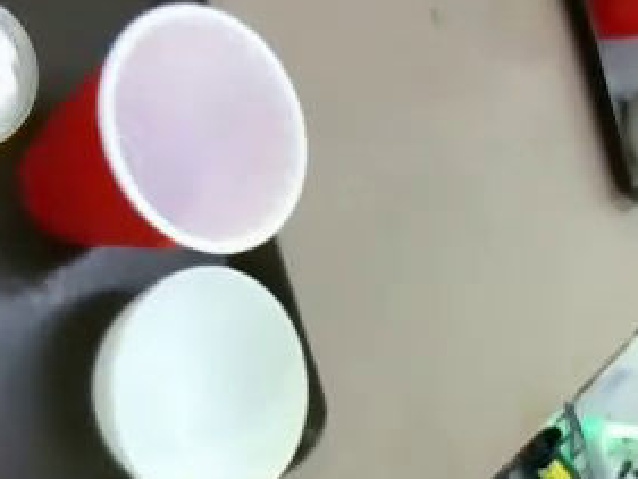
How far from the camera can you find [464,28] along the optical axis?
0.647m

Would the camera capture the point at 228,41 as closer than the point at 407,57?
Yes

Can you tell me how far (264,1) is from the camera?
0.487 meters

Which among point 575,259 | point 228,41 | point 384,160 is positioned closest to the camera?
point 228,41

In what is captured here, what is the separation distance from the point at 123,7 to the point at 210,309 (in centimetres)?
16.8

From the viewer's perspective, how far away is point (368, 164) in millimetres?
544

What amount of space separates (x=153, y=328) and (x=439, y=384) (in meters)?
0.285

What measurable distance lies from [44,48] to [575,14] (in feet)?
1.948

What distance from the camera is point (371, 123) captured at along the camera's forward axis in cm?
54.9

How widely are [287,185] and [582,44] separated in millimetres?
580

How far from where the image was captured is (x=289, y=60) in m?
0.497

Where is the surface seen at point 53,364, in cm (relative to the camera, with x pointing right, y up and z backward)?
(-12.7, -5.8, -37.5)

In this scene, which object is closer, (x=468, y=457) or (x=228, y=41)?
(x=228, y=41)

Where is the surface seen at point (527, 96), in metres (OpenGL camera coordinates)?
(0.185, 0.130, -0.715)

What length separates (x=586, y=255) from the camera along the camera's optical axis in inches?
30.81

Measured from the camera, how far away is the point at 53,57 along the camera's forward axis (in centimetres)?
38.5

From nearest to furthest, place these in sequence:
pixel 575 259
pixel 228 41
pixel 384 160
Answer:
pixel 228 41 → pixel 384 160 → pixel 575 259

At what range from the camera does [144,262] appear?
417mm

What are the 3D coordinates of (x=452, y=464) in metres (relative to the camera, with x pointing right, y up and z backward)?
(0.099, -0.167, -0.591)

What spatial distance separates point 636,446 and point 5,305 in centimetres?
92.8

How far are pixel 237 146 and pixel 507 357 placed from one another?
400 mm

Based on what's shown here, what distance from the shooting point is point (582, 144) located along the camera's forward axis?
2.587ft

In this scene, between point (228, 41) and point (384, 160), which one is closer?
point (228, 41)
